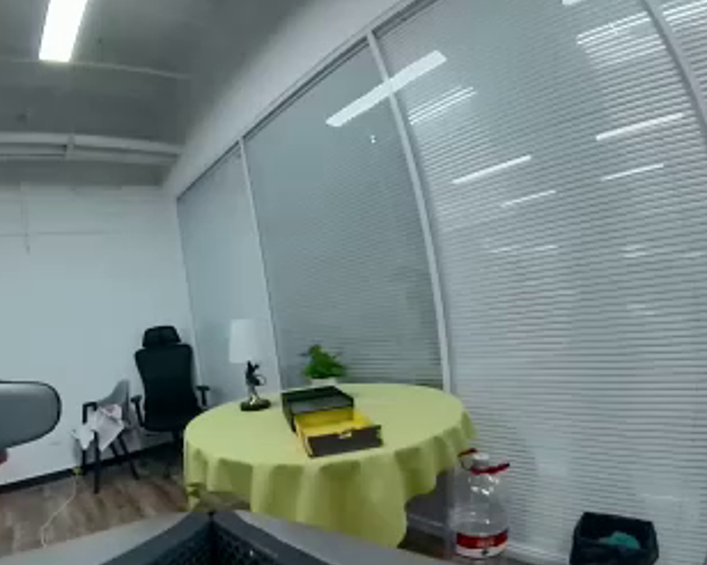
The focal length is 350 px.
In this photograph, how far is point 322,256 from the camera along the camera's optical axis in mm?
1942

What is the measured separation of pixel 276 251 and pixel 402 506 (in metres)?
1.665

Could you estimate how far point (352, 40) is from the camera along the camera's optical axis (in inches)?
66.65

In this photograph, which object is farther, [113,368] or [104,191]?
[104,191]

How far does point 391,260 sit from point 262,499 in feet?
3.969

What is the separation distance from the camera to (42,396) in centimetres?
10.3

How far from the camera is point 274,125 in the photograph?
2.120 m

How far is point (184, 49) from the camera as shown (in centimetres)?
263.9

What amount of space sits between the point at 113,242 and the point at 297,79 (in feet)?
6.736

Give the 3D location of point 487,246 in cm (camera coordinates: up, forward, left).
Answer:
(14.1, 144.1, -52.6)

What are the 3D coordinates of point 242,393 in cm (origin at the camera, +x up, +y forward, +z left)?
(-83.8, 242.7, 79.9)

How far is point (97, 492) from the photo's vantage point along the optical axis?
167.9 centimetres

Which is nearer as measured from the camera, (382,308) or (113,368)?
(382,308)

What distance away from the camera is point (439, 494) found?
4.880ft

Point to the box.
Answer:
(327,430)

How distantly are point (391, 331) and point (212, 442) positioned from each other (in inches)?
39.89

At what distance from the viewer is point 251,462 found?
2.539ft

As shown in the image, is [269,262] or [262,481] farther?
[269,262]
